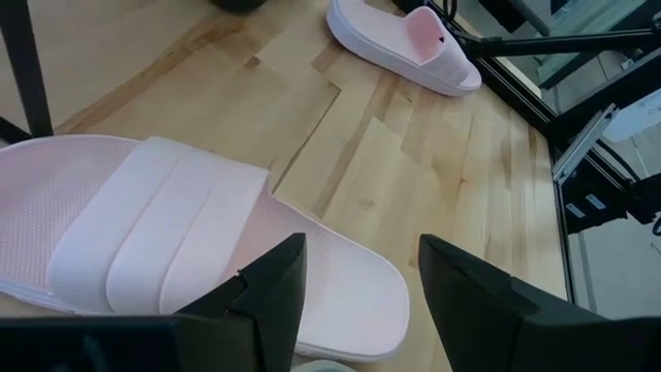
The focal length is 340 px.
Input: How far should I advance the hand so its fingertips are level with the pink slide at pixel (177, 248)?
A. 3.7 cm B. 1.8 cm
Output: A
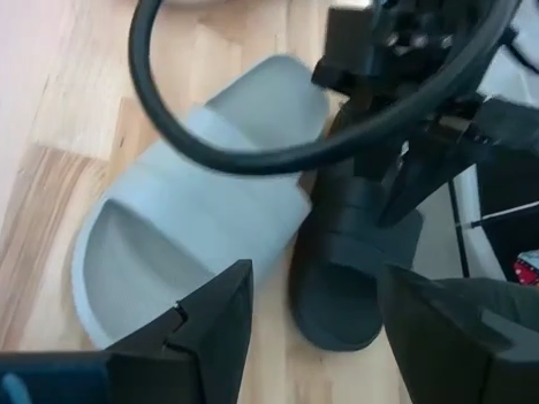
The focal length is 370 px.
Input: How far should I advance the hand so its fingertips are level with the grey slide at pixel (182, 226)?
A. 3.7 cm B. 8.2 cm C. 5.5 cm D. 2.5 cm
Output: B
